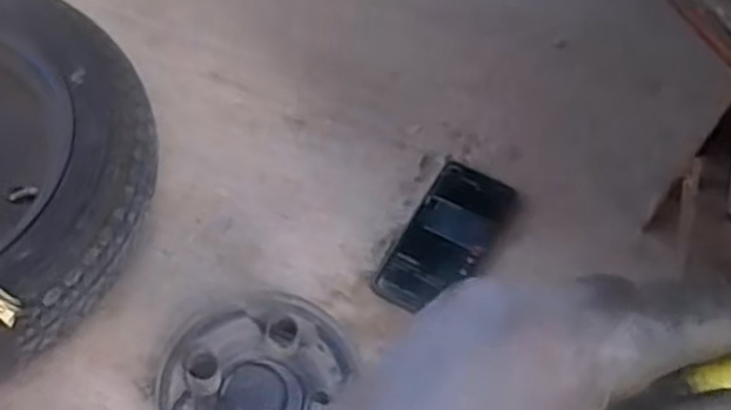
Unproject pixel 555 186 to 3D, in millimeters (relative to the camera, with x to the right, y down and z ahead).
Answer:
(185, -18, 795)

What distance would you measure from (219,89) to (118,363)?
308 millimetres

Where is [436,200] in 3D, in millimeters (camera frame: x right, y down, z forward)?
(66, -4, 759)

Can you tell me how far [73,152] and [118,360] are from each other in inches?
7.28

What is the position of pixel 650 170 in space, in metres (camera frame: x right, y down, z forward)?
(0.279, -0.033, 0.801)

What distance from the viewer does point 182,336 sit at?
63.5cm

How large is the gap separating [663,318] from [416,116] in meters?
0.614

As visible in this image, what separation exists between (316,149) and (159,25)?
0.251 m

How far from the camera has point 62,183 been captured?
665 millimetres

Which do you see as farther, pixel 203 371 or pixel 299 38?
pixel 299 38

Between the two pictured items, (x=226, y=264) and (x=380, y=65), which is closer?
(x=226, y=264)

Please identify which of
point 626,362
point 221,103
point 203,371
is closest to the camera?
point 626,362

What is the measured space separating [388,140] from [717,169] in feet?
0.985

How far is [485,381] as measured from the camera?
8.31 inches

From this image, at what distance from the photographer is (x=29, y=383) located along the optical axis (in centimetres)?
64.7

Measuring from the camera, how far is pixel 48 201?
0.655 m

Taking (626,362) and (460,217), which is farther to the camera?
(460,217)

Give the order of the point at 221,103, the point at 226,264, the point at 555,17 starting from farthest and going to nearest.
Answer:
the point at 555,17
the point at 221,103
the point at 226,264

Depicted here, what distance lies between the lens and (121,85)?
72.2cm

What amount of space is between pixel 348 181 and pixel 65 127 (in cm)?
26.5

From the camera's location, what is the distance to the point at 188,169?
77.3 cm

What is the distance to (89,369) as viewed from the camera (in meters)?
0.653

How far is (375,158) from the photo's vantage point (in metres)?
0.786
